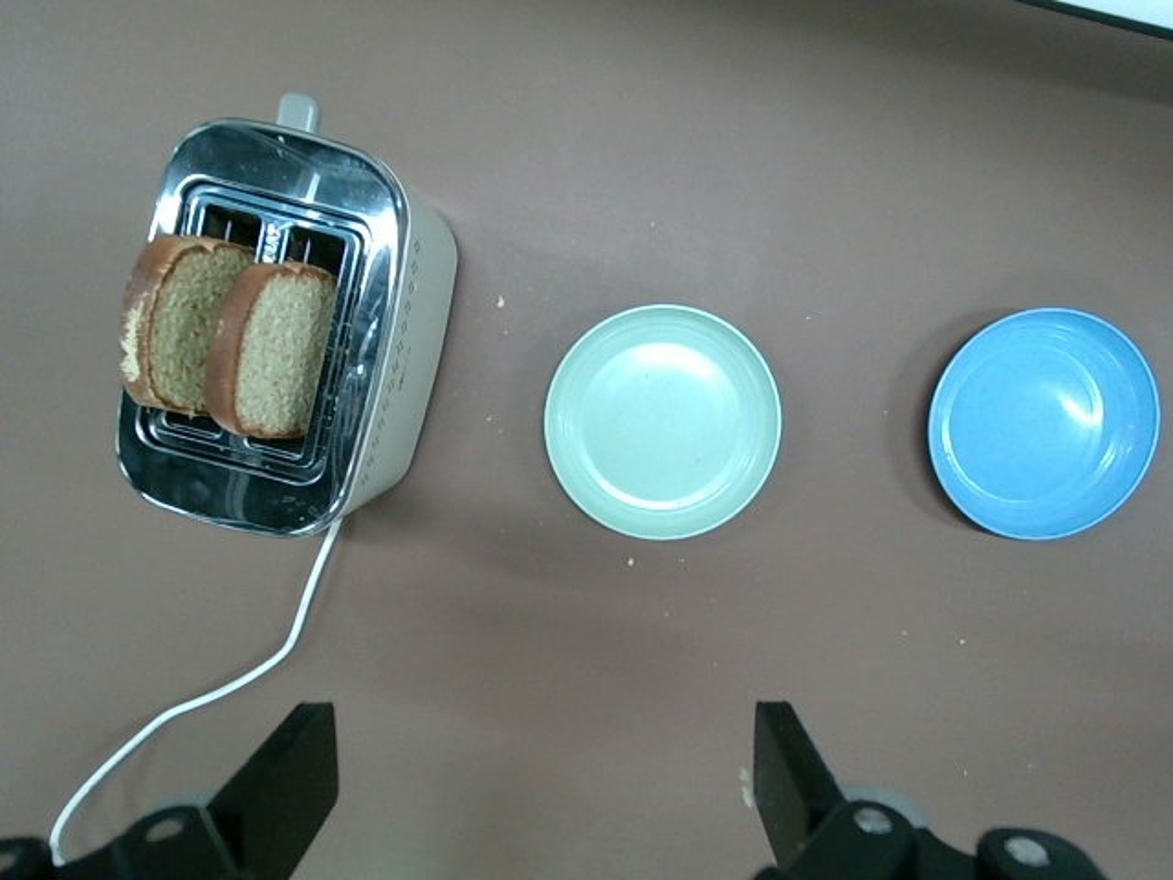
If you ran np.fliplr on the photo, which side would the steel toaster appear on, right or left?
right
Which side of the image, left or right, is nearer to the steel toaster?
left
